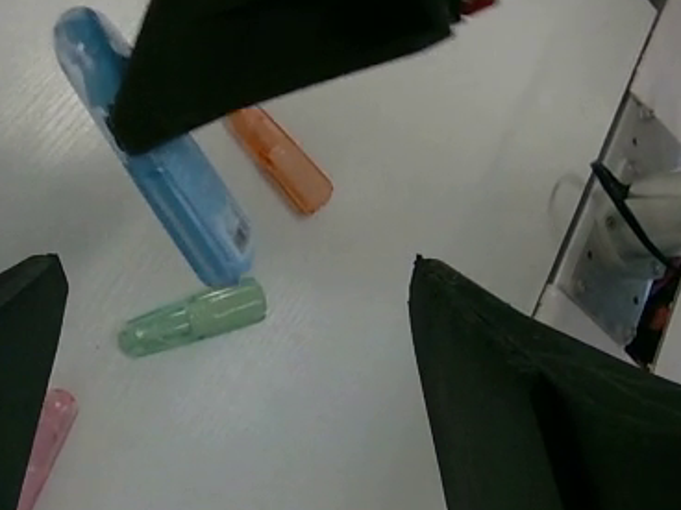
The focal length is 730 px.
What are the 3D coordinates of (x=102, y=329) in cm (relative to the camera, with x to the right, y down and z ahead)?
(-12.6, 4.0, 37.9)

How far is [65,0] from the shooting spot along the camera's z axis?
38.0cm

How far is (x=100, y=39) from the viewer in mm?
166

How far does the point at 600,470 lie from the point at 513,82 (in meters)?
0.538

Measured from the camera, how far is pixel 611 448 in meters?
0.067

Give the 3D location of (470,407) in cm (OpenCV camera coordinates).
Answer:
(1.9, 2.2, 11.1)

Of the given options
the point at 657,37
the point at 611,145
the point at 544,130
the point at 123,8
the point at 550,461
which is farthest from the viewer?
the point at 657,37

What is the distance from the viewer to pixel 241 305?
16.26 inches

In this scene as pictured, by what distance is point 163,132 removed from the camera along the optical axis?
0.563 ft

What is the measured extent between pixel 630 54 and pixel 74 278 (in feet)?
1.730

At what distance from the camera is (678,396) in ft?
0.272

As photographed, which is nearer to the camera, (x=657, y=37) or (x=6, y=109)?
(x=6, y=109)

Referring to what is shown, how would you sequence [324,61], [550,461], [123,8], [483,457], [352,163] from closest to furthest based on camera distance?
[550,461]
[483,457]
[324,61]
[123,8]
[352,163]

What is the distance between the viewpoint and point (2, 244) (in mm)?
353

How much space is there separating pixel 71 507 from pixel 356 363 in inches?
7.36

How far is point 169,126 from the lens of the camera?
17.1cm

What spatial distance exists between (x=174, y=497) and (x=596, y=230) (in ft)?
1.252

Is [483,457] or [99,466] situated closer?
[483,457]

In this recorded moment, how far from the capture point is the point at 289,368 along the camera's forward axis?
44.0cm

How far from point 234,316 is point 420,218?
162 millimetres

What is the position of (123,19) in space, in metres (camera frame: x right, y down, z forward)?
(-0.125, -0.136, 0.399)

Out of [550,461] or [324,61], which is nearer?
[550,461]

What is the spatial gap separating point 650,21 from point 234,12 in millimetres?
631
